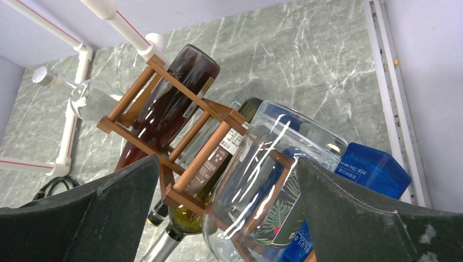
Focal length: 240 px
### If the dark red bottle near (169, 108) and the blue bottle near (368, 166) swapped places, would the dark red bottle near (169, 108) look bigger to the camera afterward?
yes

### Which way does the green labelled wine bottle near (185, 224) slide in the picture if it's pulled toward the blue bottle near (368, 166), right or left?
right

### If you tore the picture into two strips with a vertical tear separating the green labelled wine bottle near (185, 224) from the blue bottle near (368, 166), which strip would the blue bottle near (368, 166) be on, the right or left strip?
right

